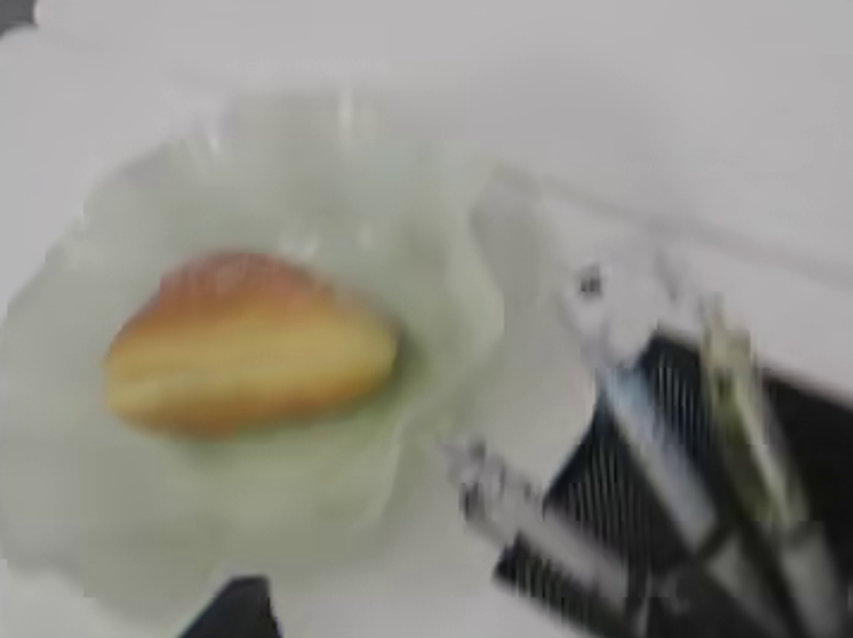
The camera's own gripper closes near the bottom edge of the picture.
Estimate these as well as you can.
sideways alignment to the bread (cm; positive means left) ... +6.5
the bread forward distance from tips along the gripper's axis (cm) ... 26.6
